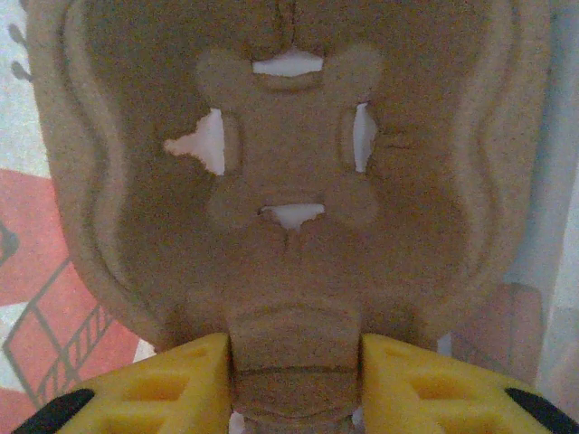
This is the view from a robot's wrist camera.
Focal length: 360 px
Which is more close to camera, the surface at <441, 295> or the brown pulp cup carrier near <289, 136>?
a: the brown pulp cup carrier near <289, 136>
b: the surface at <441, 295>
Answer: b
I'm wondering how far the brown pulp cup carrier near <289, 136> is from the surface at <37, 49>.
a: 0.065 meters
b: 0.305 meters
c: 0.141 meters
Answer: a
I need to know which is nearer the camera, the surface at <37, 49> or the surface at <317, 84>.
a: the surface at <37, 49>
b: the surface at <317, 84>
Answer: a
